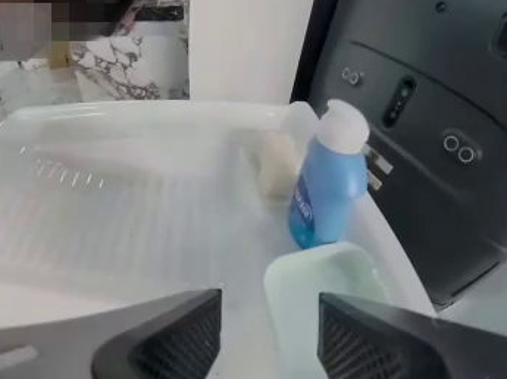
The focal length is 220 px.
[request] Before I do anything, I need to know how wide the blue bottle is. [inches]
[reply] about 1.7 inches
[request] how far away is the pale green dish from the camera in this shot
[inches]
[reply] about 5.4 inches
